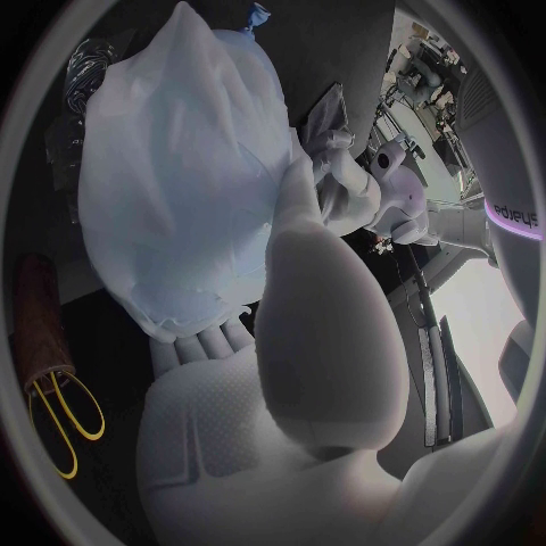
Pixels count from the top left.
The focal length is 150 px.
Estimate depth: pixel (294, 118). (Unit: m)
Answer:
I'd say 0.205m.
Looking at this photo, is pixel (357, 150) farther from the camera than pixel (332, 122)? (yes/no)
Answer:
yes
distance camera pixel (350, 112)
(Unit: m)
Answer:
0.251m, roughly.
How far into the scene is pixel (295, 118), counting from the camera (m)?
Answer:
The depth is 0.206m.
how far away is pixel (295, 106) from pixel (294, 118)
(Unit: m)
Answer:
0.021m or so.
How far into the scene is pixel (295, 106), counting from the camera (m)?
Answer:
It's roughly 0.184m from the lens.
How much distance lies between pixel (357, 150) and pixel (332, 122), point to point (m)?
Answer:
~0.319m
